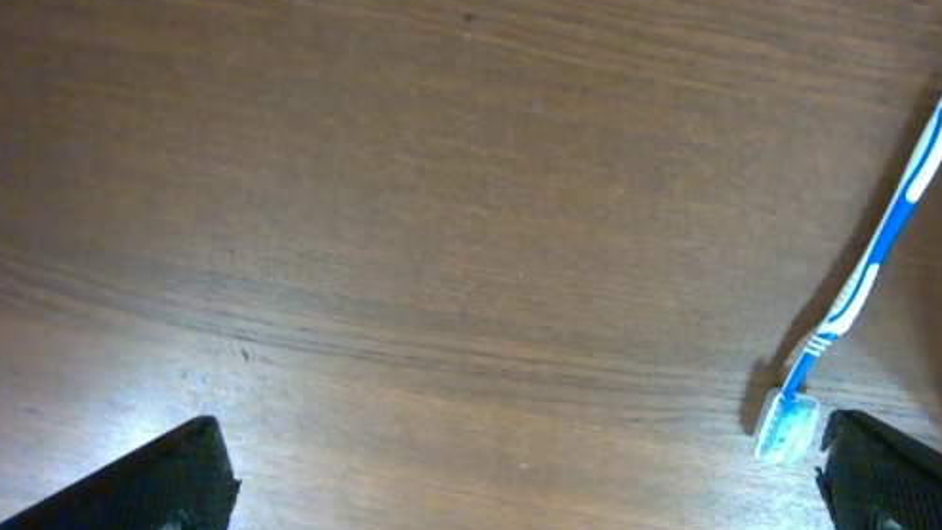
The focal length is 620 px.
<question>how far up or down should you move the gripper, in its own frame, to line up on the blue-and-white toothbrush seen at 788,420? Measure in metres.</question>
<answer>down by 0.146</answer>
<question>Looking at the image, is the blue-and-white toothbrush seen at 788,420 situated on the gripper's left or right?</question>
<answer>right</answer>
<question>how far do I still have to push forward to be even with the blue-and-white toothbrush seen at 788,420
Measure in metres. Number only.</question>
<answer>0.161</answer>
